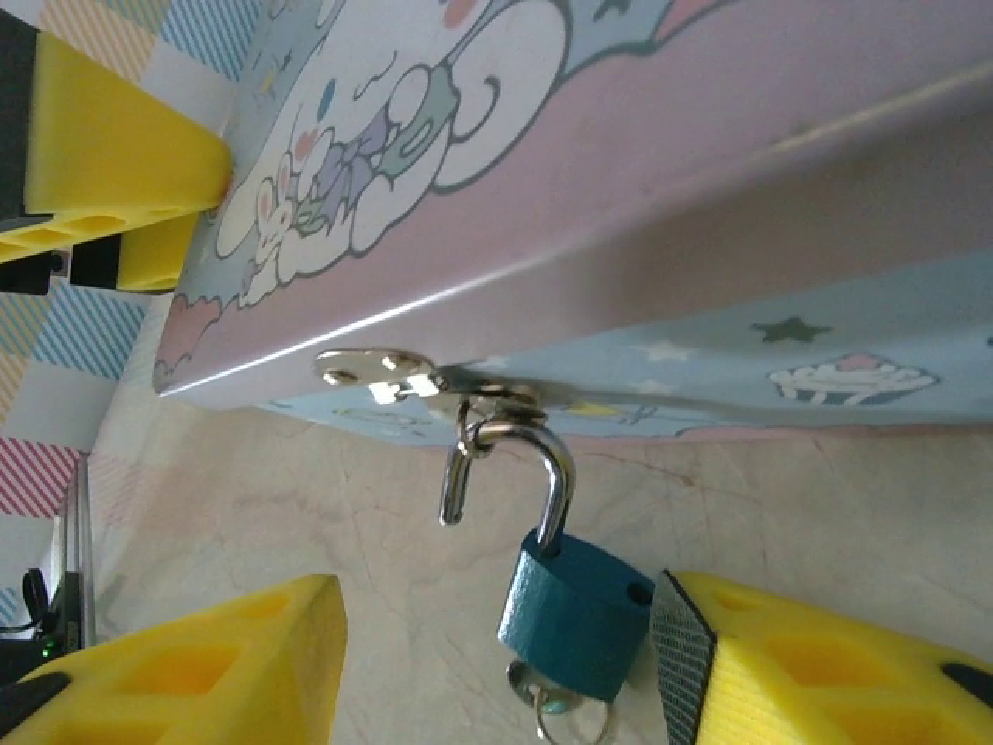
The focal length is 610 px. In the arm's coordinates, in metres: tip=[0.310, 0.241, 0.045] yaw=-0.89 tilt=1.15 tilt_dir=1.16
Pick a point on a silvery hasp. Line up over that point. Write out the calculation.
Silvery hasp: at (388, 373)
Where the gripper would land: (535, 609)
Error right in the image: about 0.012 m (measured in the arm's xy plane; from this camera angle, the point appears left of the landing spot)
Error up in the image: about 0.024 m
Image right, in the arm's axes = (cos(yaw), sin(yaw)) = (cos(-0.89), sin(-0.89)) = (0.629, -0.777)
Image up, in the arm's axes = (-sin(yaw), cos(yaw)) = (0.777, 0.629)
Move = error right * image right + error up * image up = 0.012 * (0.629, -0.777) + 0.024 * (0.777, 0.629) = (0.026, 0.006) m
Target = tip + move = (0.310, 0.241) + (0.026, 0.006) = (0.336, 0.247) m
Length of the move = sqrt(0.026^2 + 0.006^2) = 0.027 m
Lined up before moving (within 0.02 m)? 0.027 >= 0.02, so no
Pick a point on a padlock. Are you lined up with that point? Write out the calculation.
Padlock: at (574, 602)
Where the gripper would land: (535, 609)
Error right in the image: about 0.007 m
Error up in the image: about 0.001 m
Image right, in the arm's axes = (cos(yaw), sin(yaw)) = (cos(-0.89), sin(-0.89)) = (0.629, -0.777)
Image up, in the arm's axes = (-sin(yaw), cos(yaw)) = (0.777, 0.629)
Move = error right * image right + error up * image up = 0.007 * (0.629, -0.777) + 0.001 * (0.777, 0.629) = (0.005, -0.005) m
Target = tip + move = (0.310, 0.241) + (0.005, -0.005) = (0.315, 0.236) m
Length of the move = sqrt(0.005^2 + (-0.005)^2) = 0.007 m
Lined up (within 0.02 m)? 0.007 < 0.02, so yes
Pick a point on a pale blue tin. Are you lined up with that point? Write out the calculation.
Pale blue tin: at (700, 187)
Where the gripper would land: (535, 609)
Error right in the image: about 0.059 m
Error up in the image: about 0.015 m
Image right, in the arm's axes = (cos(yaw), sin(yaw)) = (cos(-0.89), sin(-0.89)) = (0.629, -0.777)
Image up, in the arm's axes = (-sin(yaw), cos(yaw)) = (0.777, 0.629)
Move = error right * image right + error up * image up = 0.059 * (0.629, -0.777) + 0.015 * (0.777, 0.629) = (0.049, -0.036) m
Target = tip + move = (0.310, 0.241) + (0.049, -0.036) = (0.359, 0.205) m
Length of the move = sqrt(0.049^2 + (-0.036)^2) = 0.061 m
Lined up (within 0.02 m)? 0.061 >= 0.02, so no
